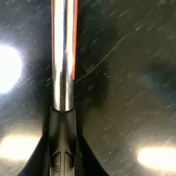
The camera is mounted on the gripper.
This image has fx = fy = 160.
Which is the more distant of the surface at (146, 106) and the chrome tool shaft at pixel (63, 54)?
The surface at (146, 106).

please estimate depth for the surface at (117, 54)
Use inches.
~3.2 inches.

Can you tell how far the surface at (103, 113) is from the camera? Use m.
~0.094 metres.

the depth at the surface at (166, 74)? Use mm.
~91 millimetres.

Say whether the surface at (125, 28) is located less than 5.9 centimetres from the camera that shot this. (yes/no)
No.

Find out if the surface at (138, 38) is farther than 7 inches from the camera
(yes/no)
No.

